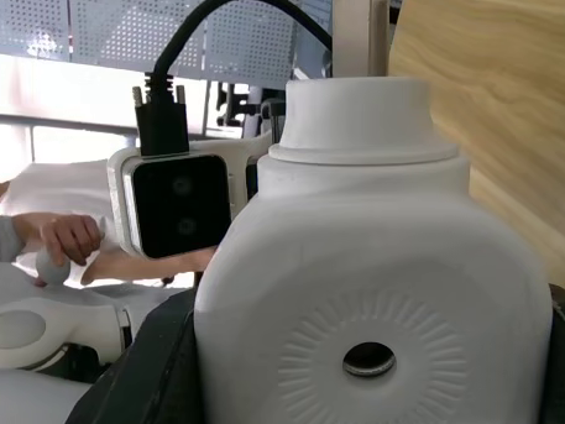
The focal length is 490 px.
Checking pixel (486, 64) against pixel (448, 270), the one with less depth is pixel (448, 270).
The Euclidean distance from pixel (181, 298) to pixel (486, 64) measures 15 inches.
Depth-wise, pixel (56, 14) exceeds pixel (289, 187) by 55 inches.
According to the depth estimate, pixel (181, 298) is 3 inches from the camera.
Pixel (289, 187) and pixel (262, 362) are 1 inch apart.
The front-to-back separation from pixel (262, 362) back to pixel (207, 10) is 5 inches.
